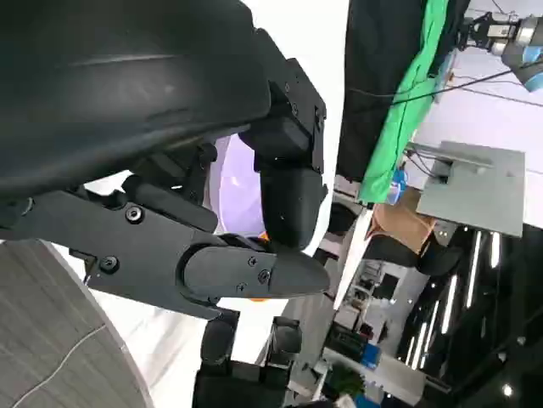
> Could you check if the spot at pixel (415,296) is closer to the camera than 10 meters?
Yes.
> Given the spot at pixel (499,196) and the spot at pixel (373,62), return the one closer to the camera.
The closer one is the spot at pixel (373,62).
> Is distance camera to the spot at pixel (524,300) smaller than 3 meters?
No.
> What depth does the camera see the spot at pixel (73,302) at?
I'd say 1.10 meters.
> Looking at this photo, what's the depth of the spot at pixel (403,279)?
5.80 meters or so.
